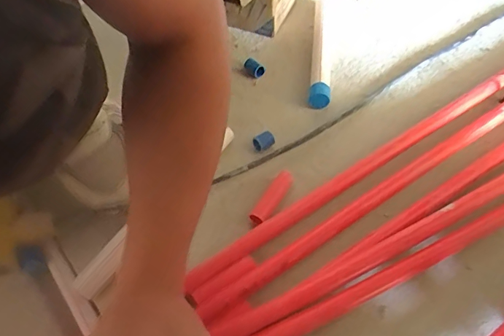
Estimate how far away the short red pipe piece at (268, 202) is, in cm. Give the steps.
Edge pixels: (289, 172), (253, 226)
Real span ≈ 7.5 cm
Span in the image = √((289 − 253)² + (226 − 172)²) = 65 px
Focal length ≈ 410 px
Distance = focal length × real span / span in the image = 410 × 7.5 / 65 = 47.3 cm
